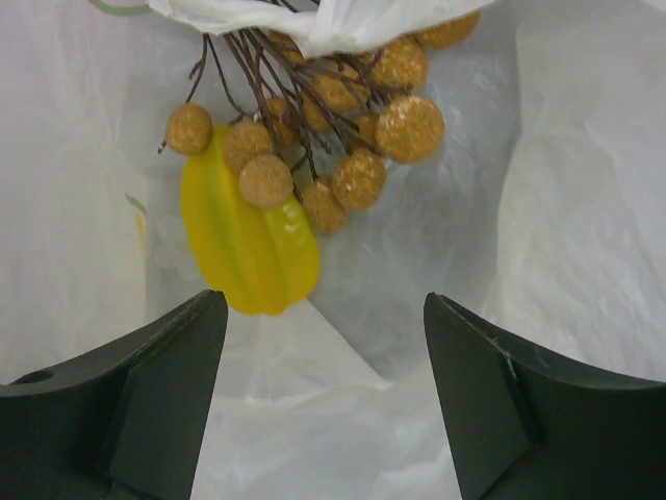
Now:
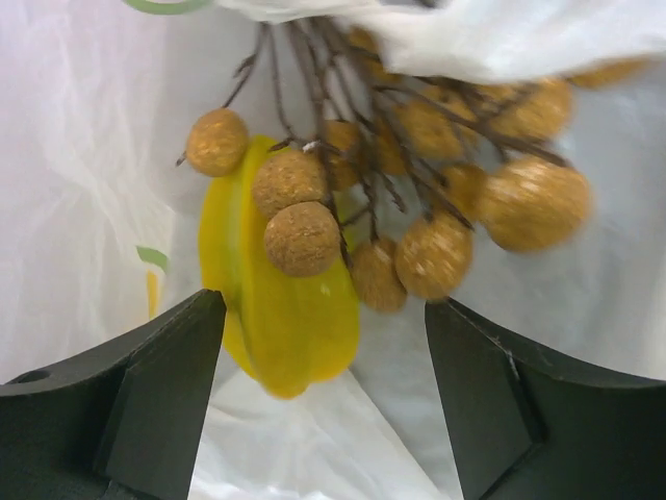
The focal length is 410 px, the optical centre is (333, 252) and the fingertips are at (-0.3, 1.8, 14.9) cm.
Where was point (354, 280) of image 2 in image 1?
[306, 211]
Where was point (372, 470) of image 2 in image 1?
[328, 371]
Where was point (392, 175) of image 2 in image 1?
[318, 130]
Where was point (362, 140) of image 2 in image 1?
[292, 108]
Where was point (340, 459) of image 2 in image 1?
[303, 367]
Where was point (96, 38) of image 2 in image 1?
[76, 33]
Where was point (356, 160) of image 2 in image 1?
[291, 123]
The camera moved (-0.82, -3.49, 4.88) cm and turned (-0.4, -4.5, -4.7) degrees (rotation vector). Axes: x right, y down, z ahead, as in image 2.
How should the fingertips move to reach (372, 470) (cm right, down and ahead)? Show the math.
Match in image 1: (328, 371)
Lens distortion: small
Corrected for the turn = (328, 371) rotated by (0.4, 4.5, 4.7) degrees = (351, 369)
Shift in y = 369 - 470 = -101 px
Pixels from centre = 369 - 252 = 117 px
Depth = (focal length * move down - pixels from centre * move ahead) / shift = (410 * (-3.49) - 117 * 4.88) / (-101) = (-1430.9 - 570.96) / (-101) = -2001.86 / (-101) = 19.8 cm
Right of the camera = (x - centre x) * depth / focal length = (372 - 333) * 19.8 / 410 = 1.9 cm
Down from the camera = (y - centre y) * depth / focal length = (470 - 252) * 19.8 / 410 = 10.5 cm
From the fingertips = (right, down, depth) - fingertips = (1.9, 10.5, 19.8) - (-0.3, 1.8, 14.9) = (2.2, 8.7, 4.9) cm
Between the fingers? no
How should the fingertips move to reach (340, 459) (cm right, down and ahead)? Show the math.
Match in image 1: (303, 367)
Lens distortion: small
Corrected for the turn = (303, 367) rotated by (0.4, 4.5, 4.7) degrees = (326, 362)
Shift in y = 362 - 459 = -97 px
Pixels from centre = 362 - 252 = 110 px
Depth = (focal length * move down - pixels from centre * move ahead) / shift = (410 * (-3.49) - 110 * 4.88) / (-97) = (-1430.9 - 536.8) / (-97) = -1967.7 / (-97) = 20.3 cm
Right of the camera ≈ 0.3 cm
Down from the camera ≈ 10.4 cm
From the fingertips = (right, down, depth) - fingertips = (0.3, 10.4, 20.3) - (-0.3, 1.8, 14.9) = (0.6, 8.6, 5.4) cm
Between the fingers? no
